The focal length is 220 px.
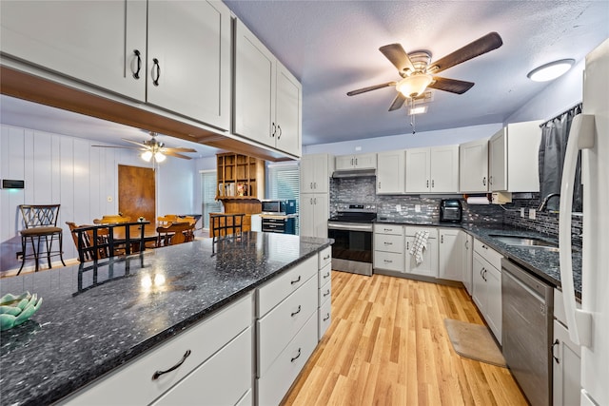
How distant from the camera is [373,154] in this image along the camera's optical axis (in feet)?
12.9

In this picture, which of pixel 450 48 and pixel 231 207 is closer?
pixel 450 48

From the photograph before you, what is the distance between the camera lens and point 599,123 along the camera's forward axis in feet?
1.84

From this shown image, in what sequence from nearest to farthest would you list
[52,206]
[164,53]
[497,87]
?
1. [164,53]
2. [497,87]
3. [52,206]

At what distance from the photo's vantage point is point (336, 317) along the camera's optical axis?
239 cm

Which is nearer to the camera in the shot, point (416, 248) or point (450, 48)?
point (450, 48)

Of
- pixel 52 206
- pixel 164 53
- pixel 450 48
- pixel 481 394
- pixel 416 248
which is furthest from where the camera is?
pixel 52 206

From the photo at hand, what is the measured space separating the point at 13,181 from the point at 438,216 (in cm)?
724

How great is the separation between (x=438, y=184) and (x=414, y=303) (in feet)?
6.19

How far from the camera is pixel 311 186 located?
421 cm

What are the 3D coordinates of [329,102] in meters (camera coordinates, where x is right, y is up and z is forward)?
(0.32, 1.29, 2.81)

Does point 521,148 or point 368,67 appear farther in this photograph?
point 521,148

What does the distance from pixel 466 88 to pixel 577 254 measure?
1.48 m

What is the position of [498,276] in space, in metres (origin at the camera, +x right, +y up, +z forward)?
(1.66, -0.63, 1.88)

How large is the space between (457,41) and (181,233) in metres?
3.95

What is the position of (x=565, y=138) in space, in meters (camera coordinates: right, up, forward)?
(2.40, 0.59, 2.02)

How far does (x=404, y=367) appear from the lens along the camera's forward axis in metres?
1.69

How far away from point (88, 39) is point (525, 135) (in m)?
3.64

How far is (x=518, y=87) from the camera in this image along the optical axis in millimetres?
2400

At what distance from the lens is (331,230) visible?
397 cm

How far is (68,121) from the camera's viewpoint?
3.42 metres

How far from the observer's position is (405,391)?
4.88 feet

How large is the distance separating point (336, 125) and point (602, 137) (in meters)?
3.38
